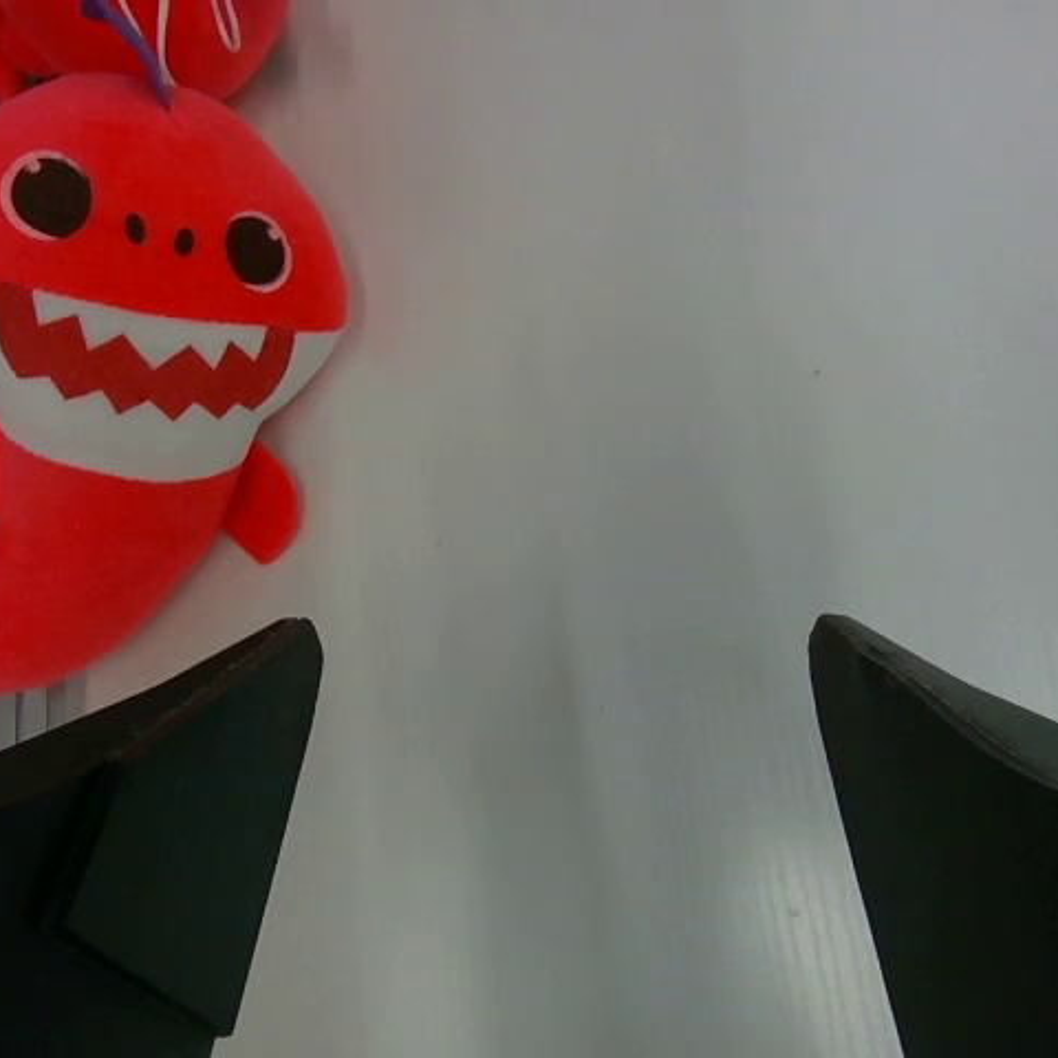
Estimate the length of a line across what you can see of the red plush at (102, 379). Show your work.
Physical span ≈ 18.4 cm
Edges: (42, 685), (158, 99)
Span in pixels = √((158 − 42)² + (685 − 99)²) = 597 px
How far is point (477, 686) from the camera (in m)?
0.278
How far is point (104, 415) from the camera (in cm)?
24.3
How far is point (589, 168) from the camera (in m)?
0.310
